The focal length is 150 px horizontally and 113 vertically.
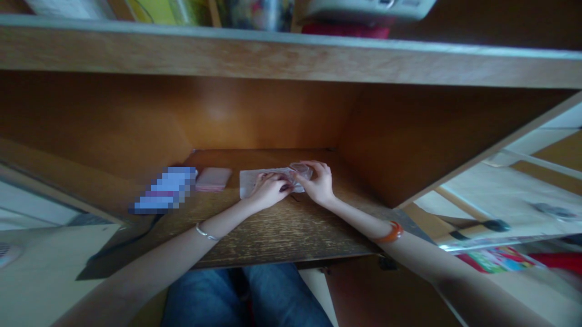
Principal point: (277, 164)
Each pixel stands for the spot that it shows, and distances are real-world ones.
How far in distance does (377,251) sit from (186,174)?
48.0 centimetres

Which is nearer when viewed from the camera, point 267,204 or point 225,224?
point 225,224

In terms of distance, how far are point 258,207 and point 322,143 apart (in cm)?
40.2

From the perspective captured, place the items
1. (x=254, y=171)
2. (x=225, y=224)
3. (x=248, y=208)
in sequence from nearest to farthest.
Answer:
(x=225, y=224)
(x=248, y=208)
(x=254, y=171)

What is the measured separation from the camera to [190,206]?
326mm

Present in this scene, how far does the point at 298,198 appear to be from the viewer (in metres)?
0.36

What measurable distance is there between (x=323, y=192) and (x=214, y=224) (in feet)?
0.71

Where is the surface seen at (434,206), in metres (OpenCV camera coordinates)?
(0.482, 0.171, 0.447)

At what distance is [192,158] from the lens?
508 millimetres

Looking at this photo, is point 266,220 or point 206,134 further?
point 206,134

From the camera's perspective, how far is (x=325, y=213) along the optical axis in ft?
1.08

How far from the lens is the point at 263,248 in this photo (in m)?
0.26

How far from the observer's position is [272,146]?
1.887 feet

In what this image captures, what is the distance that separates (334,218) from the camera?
0.32 meters

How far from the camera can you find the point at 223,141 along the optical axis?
0.53 meters

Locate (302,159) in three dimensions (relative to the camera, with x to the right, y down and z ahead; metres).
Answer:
(0.086, -0.026, 0.513)

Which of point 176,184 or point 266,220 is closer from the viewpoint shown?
point 266,220

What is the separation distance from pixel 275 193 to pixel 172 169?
26.5 cm

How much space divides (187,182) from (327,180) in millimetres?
358

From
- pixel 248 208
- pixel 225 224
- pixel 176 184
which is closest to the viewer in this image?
pixel 225 224

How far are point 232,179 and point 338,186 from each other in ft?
0.99

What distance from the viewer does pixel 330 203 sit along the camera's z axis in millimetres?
287

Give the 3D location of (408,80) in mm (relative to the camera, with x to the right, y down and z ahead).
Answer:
(103, -88, 115)
